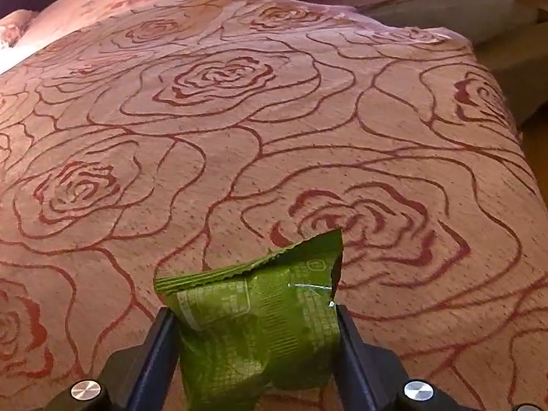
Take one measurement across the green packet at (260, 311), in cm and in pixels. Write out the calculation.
Real size ≈ 3.9 cm
Endpoints: (247, 263), (282, 389)
Apparent size = √((282 − 247)² + (389 − 263)²) = 131 px
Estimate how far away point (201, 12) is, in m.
0.381
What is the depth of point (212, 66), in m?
0.264
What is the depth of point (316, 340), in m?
0.100
